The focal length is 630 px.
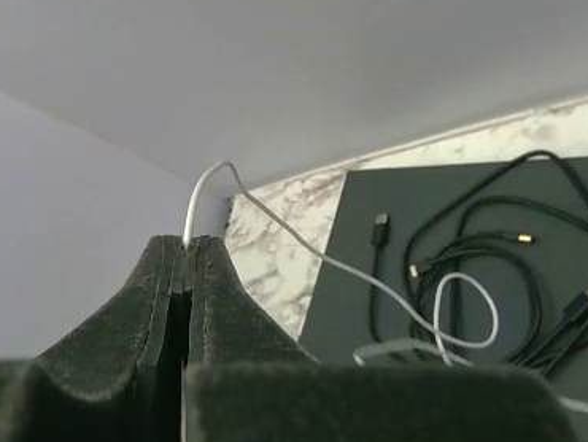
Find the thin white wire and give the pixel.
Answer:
(331, 261)

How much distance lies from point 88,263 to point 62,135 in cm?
22.2

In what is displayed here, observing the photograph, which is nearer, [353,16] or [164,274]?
[164,274]

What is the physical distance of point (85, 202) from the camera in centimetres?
103.8

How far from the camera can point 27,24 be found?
0.795 metres

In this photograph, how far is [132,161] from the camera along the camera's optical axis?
3.656 ft

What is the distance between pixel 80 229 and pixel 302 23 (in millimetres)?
544

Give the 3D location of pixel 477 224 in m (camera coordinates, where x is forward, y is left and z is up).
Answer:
(0.729, -0.203, -0.002)

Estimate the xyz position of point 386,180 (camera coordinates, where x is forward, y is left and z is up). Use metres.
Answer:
(0.859, -0.123, 0.056)

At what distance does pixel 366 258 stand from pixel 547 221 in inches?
9.31

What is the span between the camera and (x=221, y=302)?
0.096 meters

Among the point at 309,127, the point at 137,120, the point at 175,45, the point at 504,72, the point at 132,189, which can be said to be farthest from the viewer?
the point at 132,189

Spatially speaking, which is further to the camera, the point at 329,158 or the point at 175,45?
the point at 329,158

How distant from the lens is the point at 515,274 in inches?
26.66

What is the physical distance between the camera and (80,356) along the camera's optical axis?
7.3cm

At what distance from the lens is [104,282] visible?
3.422ft

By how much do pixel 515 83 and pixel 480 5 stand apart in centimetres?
14.6

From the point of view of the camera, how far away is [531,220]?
2.248 feet
